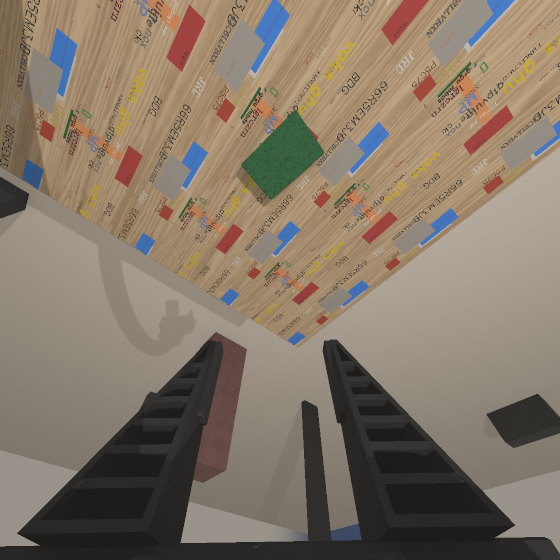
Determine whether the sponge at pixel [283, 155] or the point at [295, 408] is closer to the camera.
The sponge at pixel [283, 155].

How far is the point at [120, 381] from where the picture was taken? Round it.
2.1 meters.

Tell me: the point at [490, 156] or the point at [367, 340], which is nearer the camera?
The point at [490, 156].

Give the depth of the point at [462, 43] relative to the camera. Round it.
0.3 meters.

